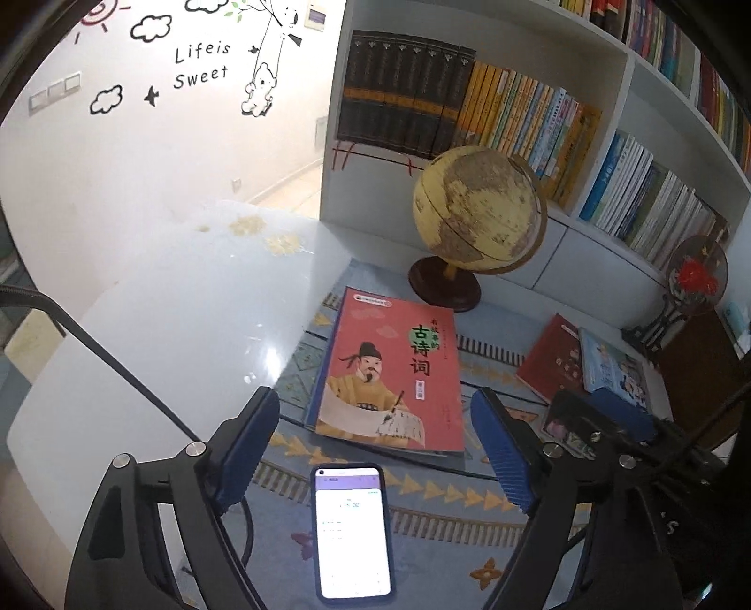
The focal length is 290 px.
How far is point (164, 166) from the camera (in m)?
1.075
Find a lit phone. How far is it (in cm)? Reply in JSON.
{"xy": [352, 530], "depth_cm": 22.7}
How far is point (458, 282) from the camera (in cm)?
50.4
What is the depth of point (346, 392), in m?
0.319
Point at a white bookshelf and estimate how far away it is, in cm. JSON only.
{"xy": [587, 225], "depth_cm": 44.6}
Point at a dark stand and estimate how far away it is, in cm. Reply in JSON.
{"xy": [444, 287], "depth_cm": 48.9}
